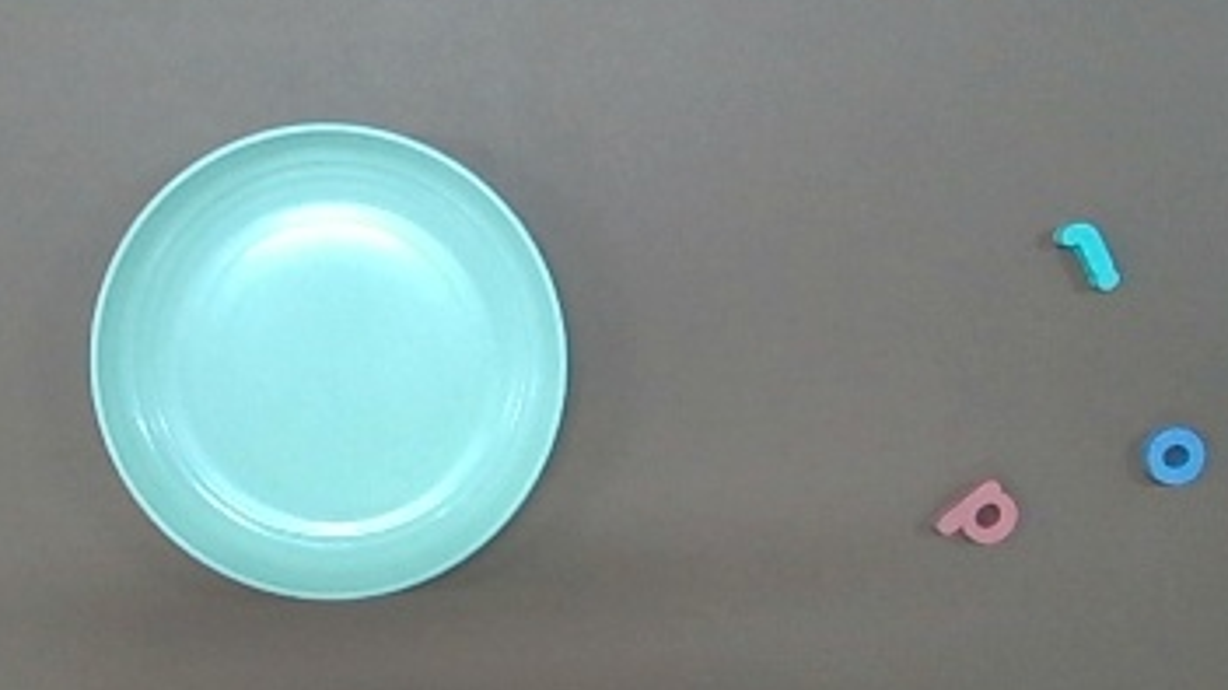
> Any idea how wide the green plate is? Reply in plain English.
The real-world width of the green plate is close to 196 mm.
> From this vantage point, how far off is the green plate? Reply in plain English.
The depth at the green plate is 582 mm.
